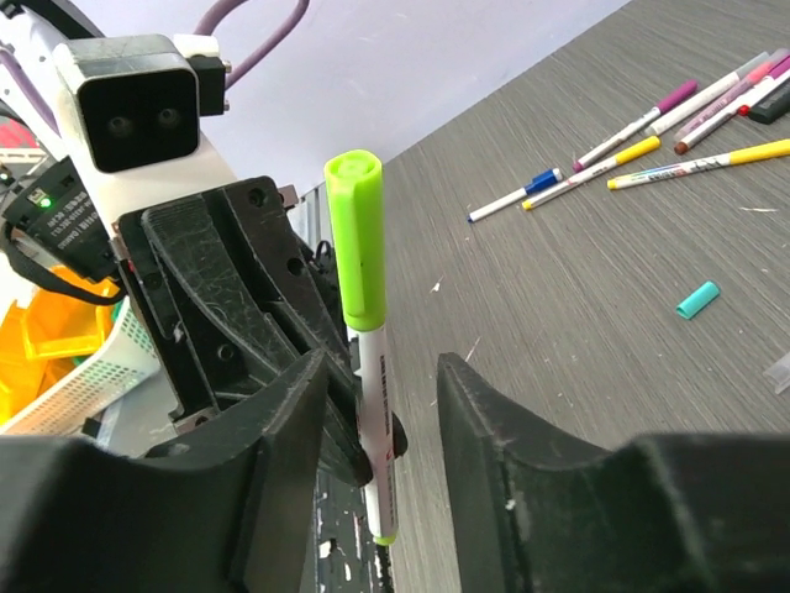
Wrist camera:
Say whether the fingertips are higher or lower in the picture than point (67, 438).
higher
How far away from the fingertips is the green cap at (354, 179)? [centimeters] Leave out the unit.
6.6
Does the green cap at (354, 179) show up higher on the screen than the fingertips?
yes
